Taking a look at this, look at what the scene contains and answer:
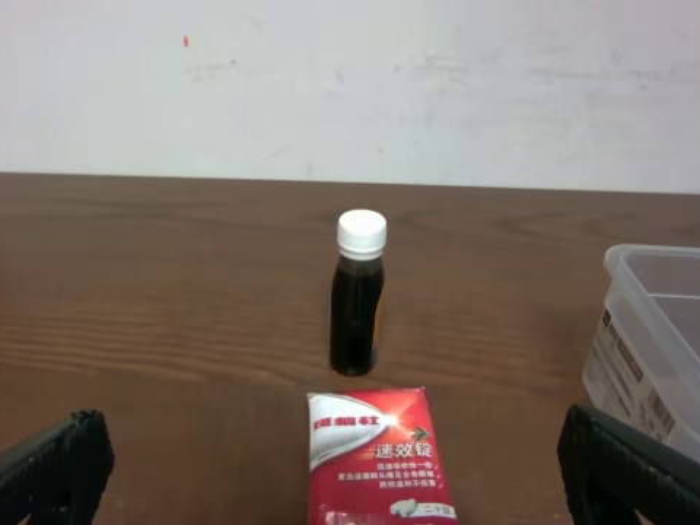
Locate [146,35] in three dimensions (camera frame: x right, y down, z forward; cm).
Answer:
(-23.2, -25.8, 52.4)

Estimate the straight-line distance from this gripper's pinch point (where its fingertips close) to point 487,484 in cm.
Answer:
21.4

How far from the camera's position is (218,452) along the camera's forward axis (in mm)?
278

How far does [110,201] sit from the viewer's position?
55.5 centimetres

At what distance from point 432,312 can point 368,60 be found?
0.304 meters

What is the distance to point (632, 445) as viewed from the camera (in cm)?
7.7

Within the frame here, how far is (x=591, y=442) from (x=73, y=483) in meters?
0.092

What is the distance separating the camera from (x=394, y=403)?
0.883ft

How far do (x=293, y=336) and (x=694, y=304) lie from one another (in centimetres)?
27.2

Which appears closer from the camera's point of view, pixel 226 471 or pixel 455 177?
pixel 226 471

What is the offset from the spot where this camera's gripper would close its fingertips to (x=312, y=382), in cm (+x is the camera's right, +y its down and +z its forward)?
(-2.0, 5.0, 23.3)

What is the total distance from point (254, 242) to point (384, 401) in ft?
0.868

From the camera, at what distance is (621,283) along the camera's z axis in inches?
11.00

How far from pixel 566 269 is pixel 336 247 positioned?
221 millimetres

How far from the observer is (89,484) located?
0.086 metres

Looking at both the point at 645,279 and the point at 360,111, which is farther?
the point at 360,111

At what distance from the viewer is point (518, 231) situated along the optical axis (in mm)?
520

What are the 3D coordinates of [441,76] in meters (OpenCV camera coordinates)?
(0.102, -0.210, 0.538)

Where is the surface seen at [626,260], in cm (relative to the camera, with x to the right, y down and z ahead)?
(16.7, -0.1, 29.5)

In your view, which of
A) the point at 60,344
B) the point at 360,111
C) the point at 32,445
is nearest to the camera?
the point at 32,445

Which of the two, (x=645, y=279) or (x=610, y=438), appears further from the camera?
(x=645, y=279)

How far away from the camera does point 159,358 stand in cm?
34.2

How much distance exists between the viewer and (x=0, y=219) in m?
0.512

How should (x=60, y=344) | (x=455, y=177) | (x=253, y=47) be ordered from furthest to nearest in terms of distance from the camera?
(x=455, y=177), (x=253, y=47), (x=60, y=344)

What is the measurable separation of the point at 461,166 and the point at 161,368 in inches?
16.86

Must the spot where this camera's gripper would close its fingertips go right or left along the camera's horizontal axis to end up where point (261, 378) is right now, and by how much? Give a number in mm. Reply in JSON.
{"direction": "left", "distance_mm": 56}

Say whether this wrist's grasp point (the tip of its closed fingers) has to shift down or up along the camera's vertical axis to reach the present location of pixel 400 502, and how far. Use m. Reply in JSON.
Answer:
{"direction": "down", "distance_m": 0.076}
